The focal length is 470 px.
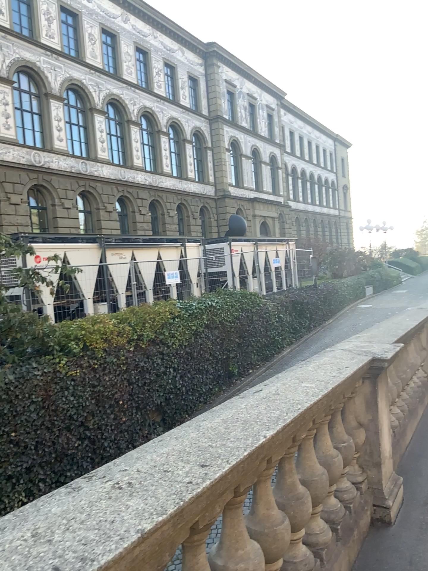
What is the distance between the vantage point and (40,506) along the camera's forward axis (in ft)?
3.36

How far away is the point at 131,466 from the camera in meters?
1.23

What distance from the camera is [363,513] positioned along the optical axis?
2.66 metres

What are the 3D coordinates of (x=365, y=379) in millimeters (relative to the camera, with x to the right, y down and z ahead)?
(935, 612, 2906)

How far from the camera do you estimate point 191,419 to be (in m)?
1.62

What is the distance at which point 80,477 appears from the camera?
1.15 m

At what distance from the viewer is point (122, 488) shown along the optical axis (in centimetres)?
111

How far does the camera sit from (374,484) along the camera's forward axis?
2.97 m

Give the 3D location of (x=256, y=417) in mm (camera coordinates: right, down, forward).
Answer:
(151, 479, 1649)

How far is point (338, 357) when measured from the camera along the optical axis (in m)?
2.71

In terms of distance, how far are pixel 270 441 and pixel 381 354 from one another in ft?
5.25

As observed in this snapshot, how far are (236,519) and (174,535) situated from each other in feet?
1.71

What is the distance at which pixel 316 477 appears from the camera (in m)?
2.26

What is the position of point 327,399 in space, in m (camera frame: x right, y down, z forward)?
(0.60, 0.63, 2.49)

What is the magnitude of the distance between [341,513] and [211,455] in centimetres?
151
